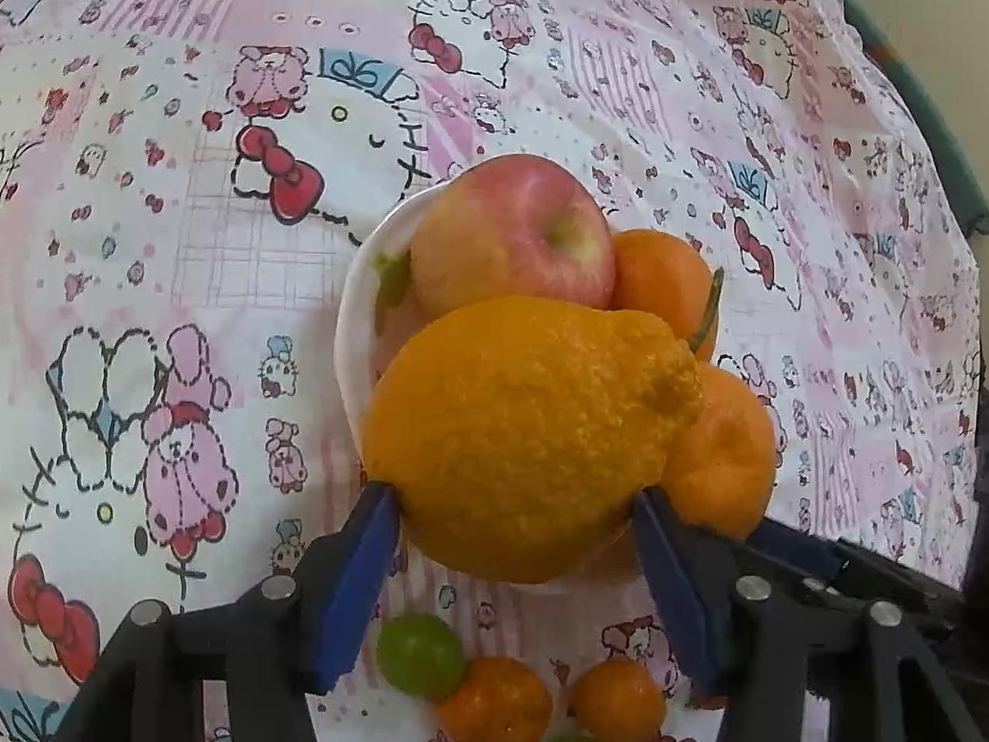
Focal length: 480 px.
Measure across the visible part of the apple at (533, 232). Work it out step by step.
Physical size ≈ 7.7 cm
Endpoints: (412, 240), (608, 228)
Size in pixels = √((608 - 412)² + (240 - 228)²) = 196 px
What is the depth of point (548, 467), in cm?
10.8
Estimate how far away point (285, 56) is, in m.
0.20
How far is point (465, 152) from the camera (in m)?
0.24
